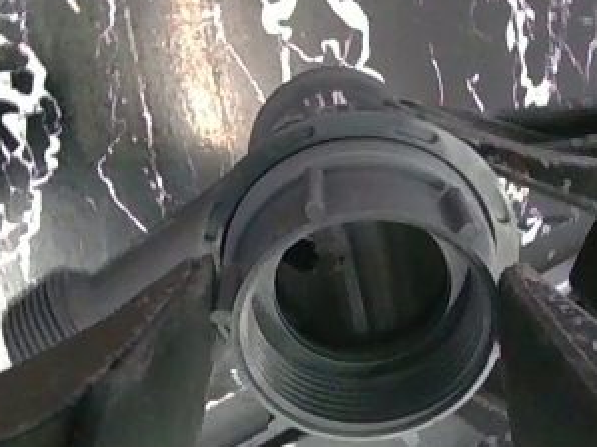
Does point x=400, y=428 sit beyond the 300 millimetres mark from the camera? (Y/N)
N
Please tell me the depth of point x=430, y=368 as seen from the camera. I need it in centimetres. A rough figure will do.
about 16 centimetres
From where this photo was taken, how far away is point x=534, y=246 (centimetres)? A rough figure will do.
about 52 centimetres
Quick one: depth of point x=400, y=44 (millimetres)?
about 420 millimetres
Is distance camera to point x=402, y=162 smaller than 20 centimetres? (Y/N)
Y
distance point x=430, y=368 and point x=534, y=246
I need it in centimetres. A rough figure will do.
about 38 centimetres
